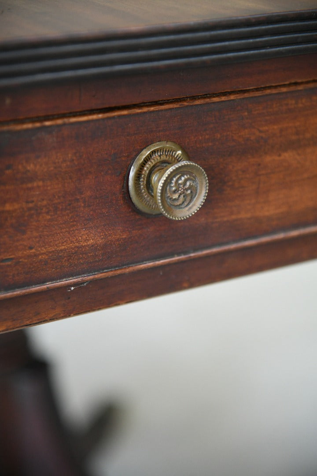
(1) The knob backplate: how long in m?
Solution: 0.032 m.
